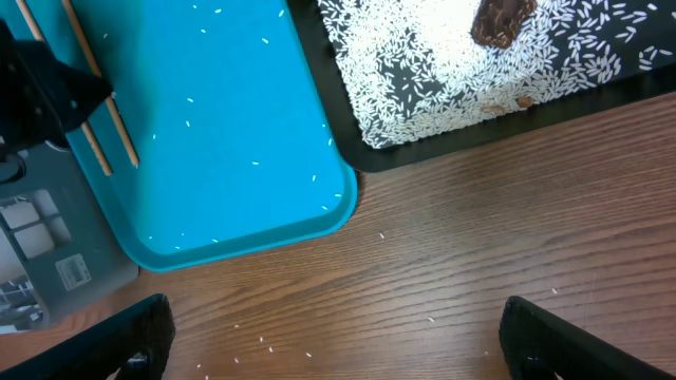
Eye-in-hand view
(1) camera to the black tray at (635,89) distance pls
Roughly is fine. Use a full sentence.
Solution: Seen from the camera, the black tray at (635,89) lies at a depth of 0.21 metres.
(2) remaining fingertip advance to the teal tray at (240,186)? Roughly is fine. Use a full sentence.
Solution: Ignoring sideways offset, the teal tray at (240,186) is ahead of the fingertips along the approach axis by 0.24 metres.
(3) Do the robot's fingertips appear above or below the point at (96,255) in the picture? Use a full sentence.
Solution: The robot's fingertips appear below the point at (96,255) in the picture.
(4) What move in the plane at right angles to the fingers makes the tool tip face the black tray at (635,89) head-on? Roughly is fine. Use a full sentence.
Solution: The end effector points straight at the black tray at (635,89) after shifting 0.19 metres right and 0.04 metres up.
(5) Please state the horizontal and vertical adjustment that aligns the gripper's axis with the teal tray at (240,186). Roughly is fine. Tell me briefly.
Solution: Shift 0.09 metres left and 0.07 metres down.
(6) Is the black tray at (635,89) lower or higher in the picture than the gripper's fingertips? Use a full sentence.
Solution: In the picture, the black tray at (635,89) appears higher than the gripper's fingertips.
